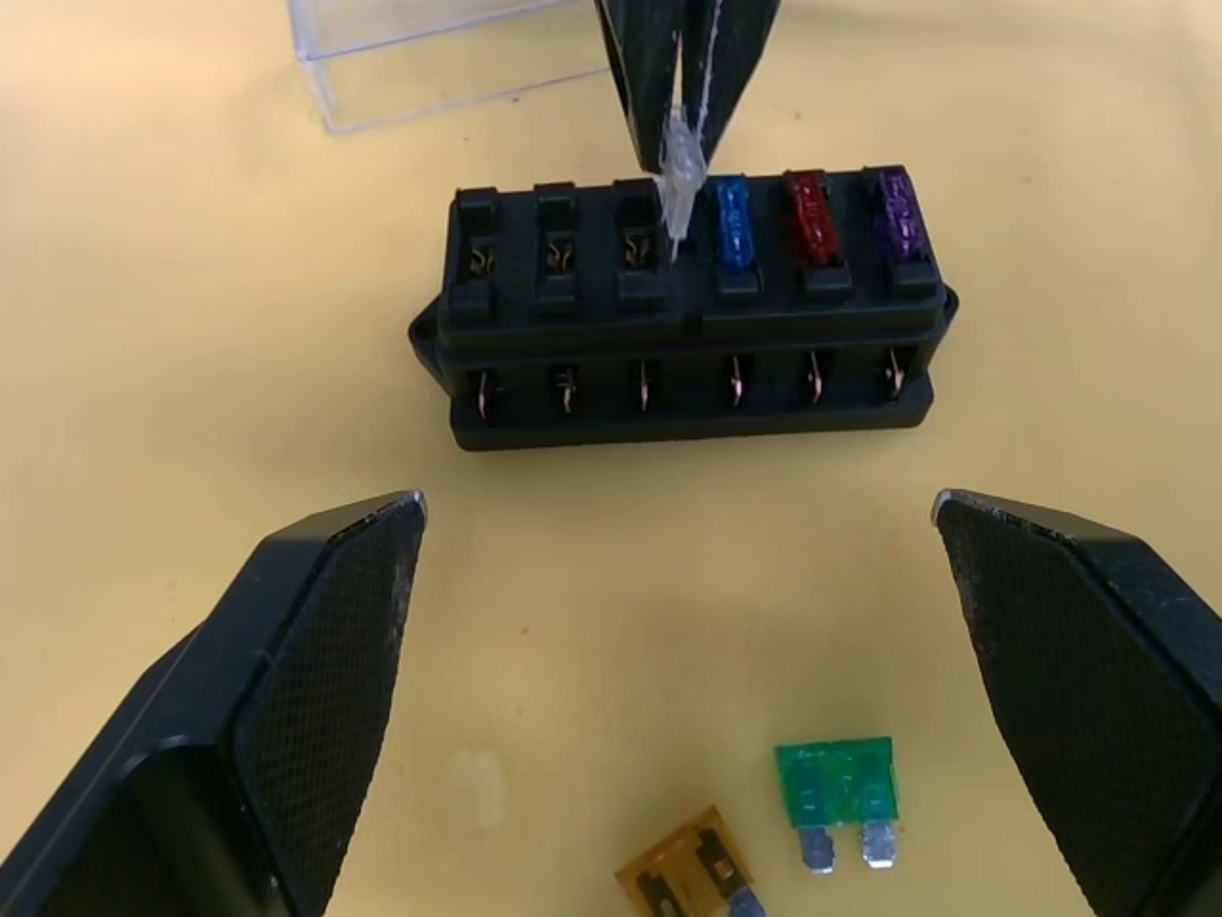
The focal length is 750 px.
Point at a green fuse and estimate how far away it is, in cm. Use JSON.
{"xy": [833, 782], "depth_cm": 11.8}
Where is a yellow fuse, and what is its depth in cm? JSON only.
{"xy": [694, 874], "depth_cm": 11.5}
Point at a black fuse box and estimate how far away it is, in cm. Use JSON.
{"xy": [799, 314], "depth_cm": 13.3}
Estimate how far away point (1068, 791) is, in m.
0.073
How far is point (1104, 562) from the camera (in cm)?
7.1
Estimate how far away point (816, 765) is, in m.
0.120
